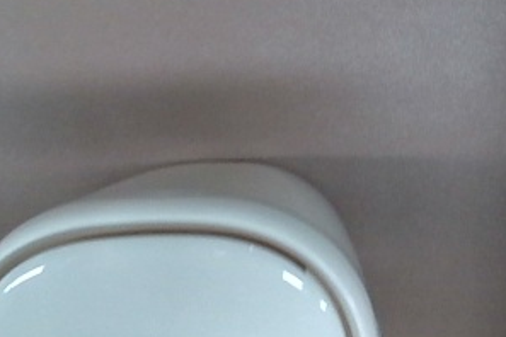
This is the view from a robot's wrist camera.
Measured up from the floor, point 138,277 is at 12.3 cm.
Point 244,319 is 12.4 cm above the floor.
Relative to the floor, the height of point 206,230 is 12.0 cm.
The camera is 30.8 cm above the floor.
